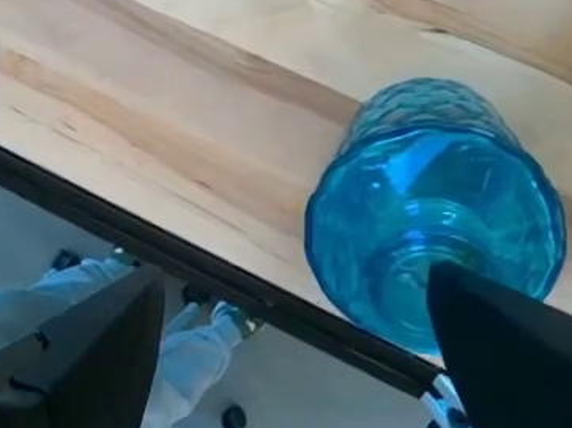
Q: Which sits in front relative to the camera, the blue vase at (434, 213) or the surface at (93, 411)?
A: That would be the surface at (93, 411).
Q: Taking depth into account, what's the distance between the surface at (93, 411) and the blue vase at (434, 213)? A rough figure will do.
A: roughly 3 in
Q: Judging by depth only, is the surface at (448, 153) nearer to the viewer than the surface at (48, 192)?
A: yes
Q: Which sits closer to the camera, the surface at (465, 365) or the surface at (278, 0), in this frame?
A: The closer one is the surface at (465, 365).
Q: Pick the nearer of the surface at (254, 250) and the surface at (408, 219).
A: I'd say the surface at (408, 219).
